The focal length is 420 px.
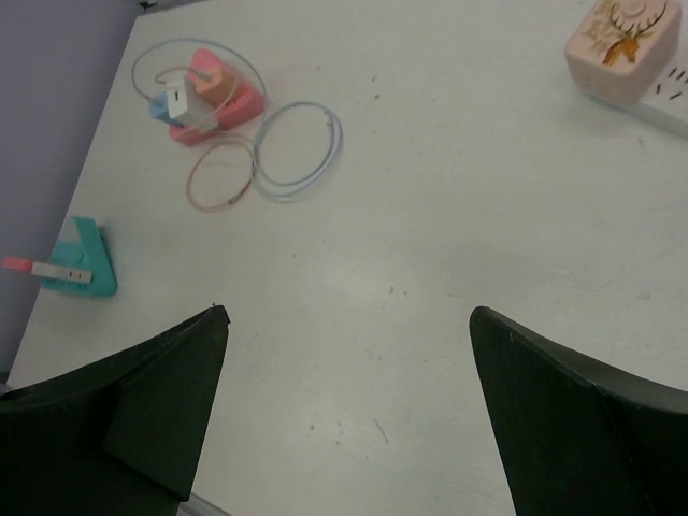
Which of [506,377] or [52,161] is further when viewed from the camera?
[52,161]

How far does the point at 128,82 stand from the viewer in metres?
0.751

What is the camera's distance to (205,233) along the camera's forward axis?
564mm

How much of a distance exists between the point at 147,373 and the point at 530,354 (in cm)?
8.7

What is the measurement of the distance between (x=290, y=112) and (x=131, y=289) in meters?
0.338

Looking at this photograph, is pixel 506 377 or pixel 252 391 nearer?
pixel 506 377

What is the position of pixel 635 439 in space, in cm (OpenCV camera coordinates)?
(4.3, 2.6, 6.3)

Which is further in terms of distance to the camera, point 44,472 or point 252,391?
point 252,391

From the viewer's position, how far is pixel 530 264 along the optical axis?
1.220 feet

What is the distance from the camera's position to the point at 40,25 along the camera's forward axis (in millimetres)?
699

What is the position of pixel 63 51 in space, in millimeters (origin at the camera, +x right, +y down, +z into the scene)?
(-506, -375, 733)

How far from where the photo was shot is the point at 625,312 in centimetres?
33.1

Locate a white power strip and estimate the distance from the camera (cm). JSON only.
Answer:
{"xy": [672, 101], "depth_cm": 32.4}

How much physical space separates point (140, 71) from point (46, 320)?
0.456 m

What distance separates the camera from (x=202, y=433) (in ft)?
0.409

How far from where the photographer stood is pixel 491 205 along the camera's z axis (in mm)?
401

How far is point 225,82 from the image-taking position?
525 millimetres

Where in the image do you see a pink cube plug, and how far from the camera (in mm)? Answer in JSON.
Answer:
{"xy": [624, 44], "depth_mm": 296}

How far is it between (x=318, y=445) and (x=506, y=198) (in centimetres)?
30.1
